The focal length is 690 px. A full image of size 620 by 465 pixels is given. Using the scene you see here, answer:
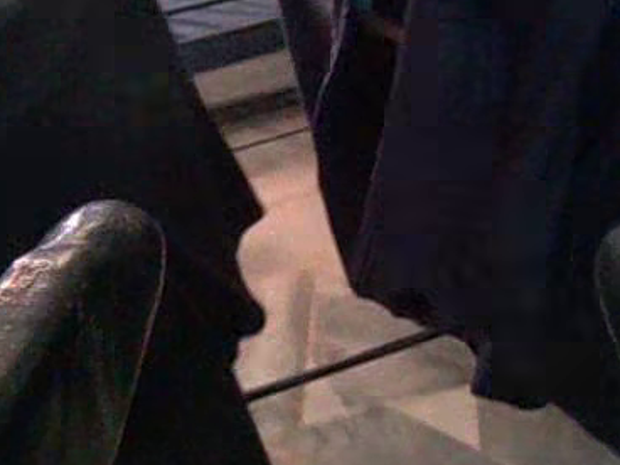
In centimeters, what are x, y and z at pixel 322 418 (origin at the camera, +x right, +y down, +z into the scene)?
(1.9, 26.0, 97.4)

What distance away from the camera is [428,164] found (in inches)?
12.46

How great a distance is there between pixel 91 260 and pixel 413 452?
2.973 ft

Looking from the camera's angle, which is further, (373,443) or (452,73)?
(373,443)

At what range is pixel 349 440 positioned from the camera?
0.945 m

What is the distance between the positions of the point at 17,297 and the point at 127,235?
20 millimetres

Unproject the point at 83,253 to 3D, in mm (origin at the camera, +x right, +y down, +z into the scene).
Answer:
(-26, 2, 79)

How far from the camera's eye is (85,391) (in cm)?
7.5

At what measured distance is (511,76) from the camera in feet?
0.941

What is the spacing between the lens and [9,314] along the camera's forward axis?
6.8 cm

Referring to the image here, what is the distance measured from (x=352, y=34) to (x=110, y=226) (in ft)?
0.925

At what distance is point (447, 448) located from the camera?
0.920 meters

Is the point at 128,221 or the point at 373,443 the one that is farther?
the point at 373,443

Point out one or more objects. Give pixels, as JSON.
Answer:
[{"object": "black garment", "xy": [9, 140]}]

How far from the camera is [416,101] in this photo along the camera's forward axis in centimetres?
30.5

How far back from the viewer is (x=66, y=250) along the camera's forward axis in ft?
0.256

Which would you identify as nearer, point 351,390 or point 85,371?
point 85,371
